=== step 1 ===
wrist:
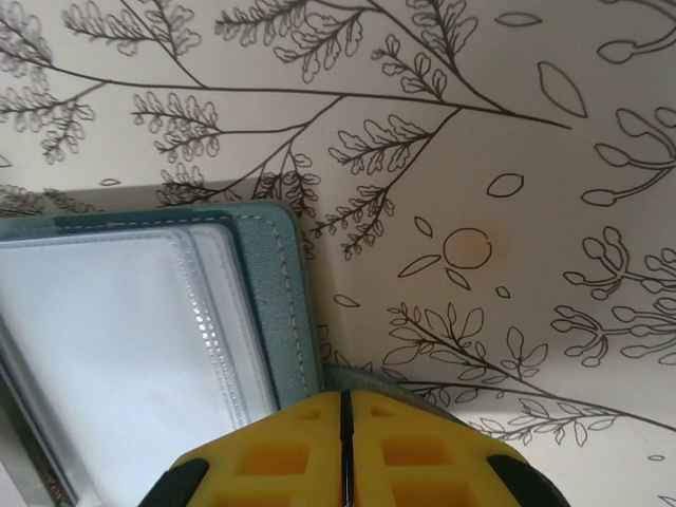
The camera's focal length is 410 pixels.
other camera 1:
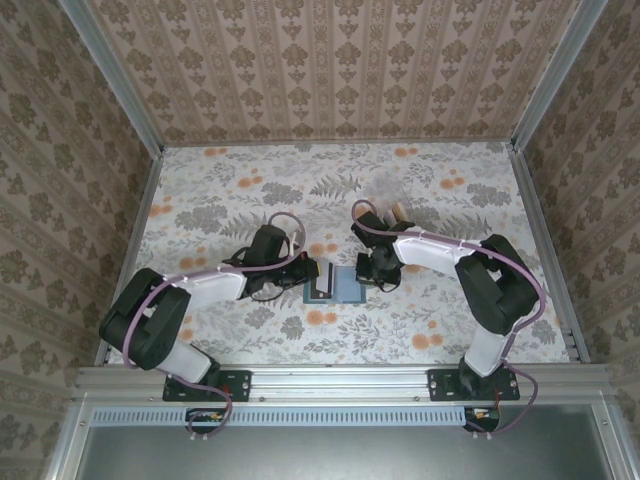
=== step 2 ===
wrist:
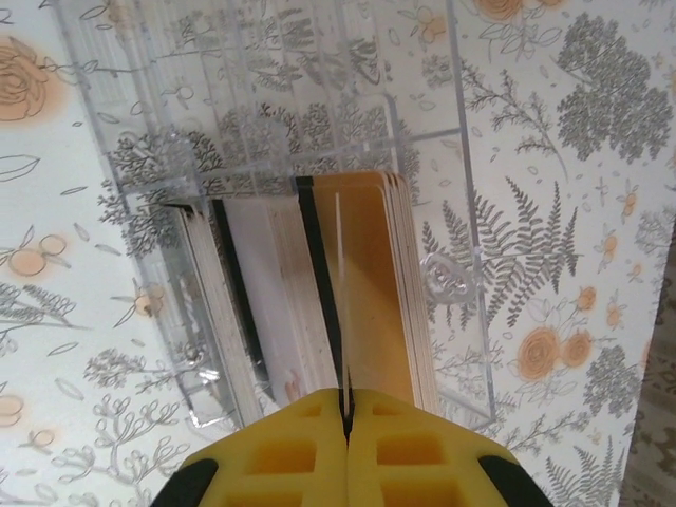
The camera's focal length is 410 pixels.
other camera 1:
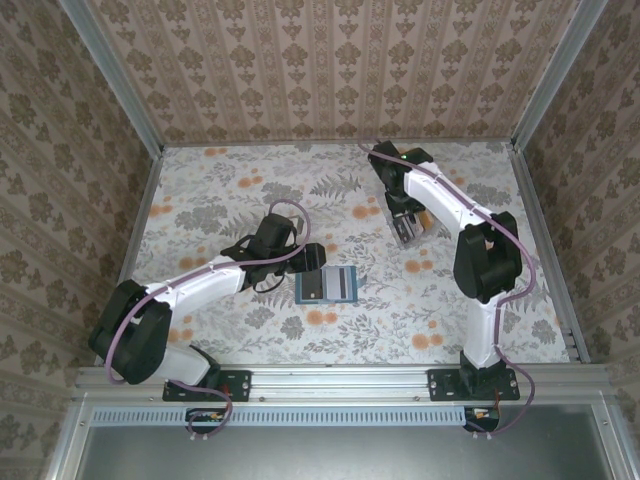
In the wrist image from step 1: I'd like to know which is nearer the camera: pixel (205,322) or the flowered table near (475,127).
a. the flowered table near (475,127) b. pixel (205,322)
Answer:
a. the flowered table near (475,127)
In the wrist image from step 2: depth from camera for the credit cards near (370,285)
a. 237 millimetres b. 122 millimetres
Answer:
b. 122 millimetres
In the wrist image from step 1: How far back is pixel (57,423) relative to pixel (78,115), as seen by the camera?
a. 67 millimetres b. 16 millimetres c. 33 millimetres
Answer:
c. 33 millimetres
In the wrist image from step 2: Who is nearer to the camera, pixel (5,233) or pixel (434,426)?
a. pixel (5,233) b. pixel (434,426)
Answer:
b. pixel (434,426)
